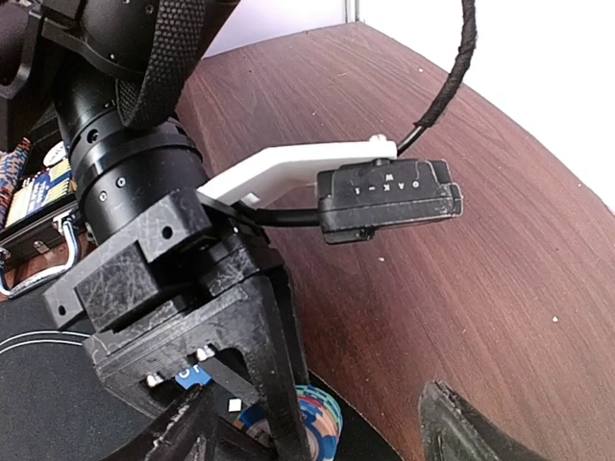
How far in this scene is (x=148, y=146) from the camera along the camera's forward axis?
0.108m

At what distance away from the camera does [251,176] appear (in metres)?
0.105

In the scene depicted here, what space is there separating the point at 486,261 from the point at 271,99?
258 millimetres

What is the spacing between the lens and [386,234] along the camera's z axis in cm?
21.0

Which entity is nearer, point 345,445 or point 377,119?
point 345,445

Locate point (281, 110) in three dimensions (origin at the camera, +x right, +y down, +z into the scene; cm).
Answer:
(-3.0, -11.6, 30.8)

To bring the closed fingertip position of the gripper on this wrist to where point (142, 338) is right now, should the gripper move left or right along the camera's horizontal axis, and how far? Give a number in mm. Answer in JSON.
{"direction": "left", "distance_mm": 51}

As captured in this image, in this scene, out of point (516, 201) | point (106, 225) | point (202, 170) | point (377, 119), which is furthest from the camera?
point (377, 119)

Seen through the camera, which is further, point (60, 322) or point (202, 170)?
point (202, 170)

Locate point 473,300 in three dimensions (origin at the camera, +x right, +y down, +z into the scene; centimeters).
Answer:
(9.7, 4.4, 17.7)

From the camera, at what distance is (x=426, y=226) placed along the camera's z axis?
212 mm

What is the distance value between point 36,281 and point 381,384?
26.8cm

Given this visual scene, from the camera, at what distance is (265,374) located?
0.290 ft

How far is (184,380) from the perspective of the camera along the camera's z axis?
10.8 centimetres

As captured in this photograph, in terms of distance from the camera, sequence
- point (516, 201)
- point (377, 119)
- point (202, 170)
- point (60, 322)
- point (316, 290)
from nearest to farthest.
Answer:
point (60, 322) < point (202, 170) < point (316, 290) < point (516, 201) < point (377, 119)

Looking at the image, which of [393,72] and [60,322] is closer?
[60,322]

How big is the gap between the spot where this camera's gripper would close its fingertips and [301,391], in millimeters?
25

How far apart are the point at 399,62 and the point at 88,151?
0.367m

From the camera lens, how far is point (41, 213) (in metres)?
0.205

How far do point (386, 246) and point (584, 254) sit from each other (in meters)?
0.158

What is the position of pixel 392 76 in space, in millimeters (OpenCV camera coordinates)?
(92, -174, 339)

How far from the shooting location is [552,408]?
130 millimetres

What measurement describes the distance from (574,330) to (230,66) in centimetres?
45.6

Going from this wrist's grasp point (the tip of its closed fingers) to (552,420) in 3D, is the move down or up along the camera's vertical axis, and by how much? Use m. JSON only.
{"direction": "down", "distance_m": 0.053}

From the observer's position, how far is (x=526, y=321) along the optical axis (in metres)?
0.164

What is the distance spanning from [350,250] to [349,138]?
11.3 centimetres

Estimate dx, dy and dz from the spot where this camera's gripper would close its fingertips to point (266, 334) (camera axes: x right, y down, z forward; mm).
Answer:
(-14, -25, -5)
